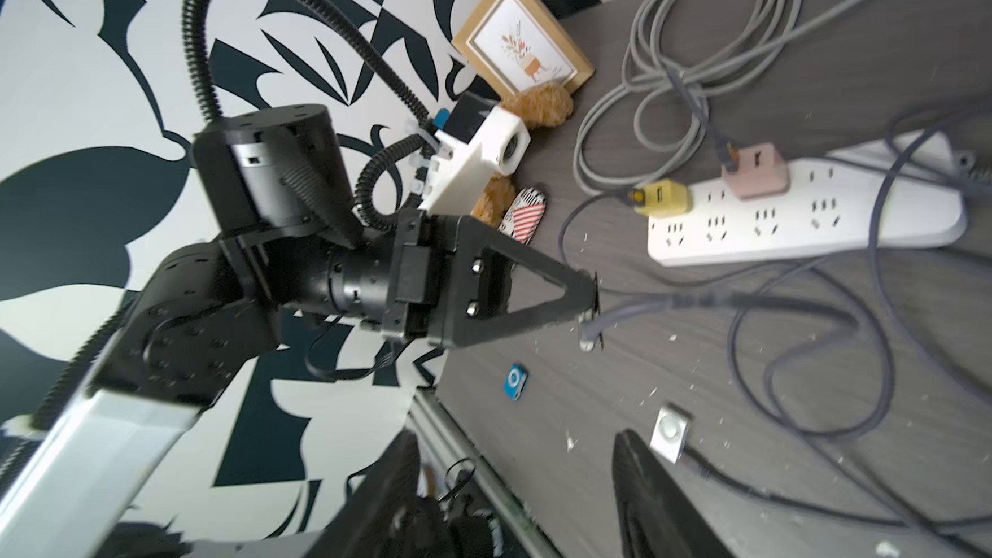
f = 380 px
forward gap from the fingertips along the approach axis to the white power strip near x=811, y=221 = 22.1 cm
lateral correction for the white power strip near x=811, y=221 = 23.5 cm to the right
